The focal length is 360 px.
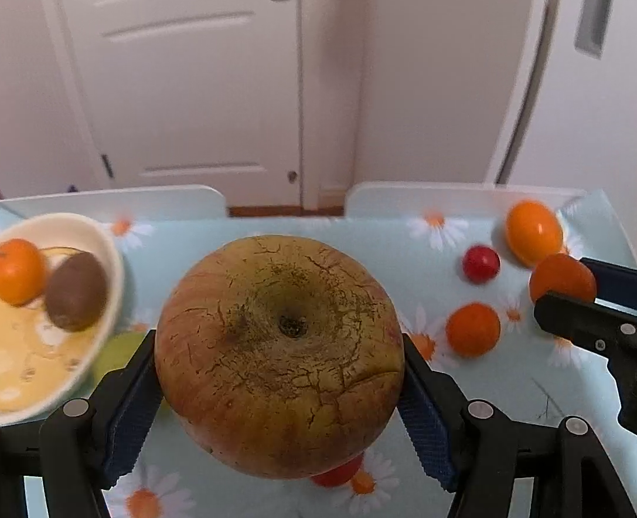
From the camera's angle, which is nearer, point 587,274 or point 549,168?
point 587,274

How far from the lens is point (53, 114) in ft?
2.845

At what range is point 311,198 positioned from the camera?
140.2 cm

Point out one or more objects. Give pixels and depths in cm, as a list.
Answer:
- large brownish apple [280,356]: 7.5 cm
- kiwi [76,292]: 20.6 cm

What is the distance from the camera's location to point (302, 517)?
16.2 centimetres

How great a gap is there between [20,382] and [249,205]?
4.188 ft

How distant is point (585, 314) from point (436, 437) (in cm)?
10.0

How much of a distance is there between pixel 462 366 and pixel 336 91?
3.403 ft

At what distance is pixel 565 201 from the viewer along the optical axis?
1.020 ft

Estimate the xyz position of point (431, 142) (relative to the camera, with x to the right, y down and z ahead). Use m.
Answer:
(0.188, -0.187, 0.553)

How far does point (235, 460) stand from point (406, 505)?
0.502ft

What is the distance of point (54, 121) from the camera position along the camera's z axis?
883 mm

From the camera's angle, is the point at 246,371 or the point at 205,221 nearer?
the point at 246,371

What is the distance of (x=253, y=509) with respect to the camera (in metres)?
0.163

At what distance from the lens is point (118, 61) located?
0.895 metres

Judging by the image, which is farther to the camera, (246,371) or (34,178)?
(34,178)

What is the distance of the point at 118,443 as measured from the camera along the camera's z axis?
6.3 centimetres

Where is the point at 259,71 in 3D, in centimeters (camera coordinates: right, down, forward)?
(-17.2, -57.7, 99.5)
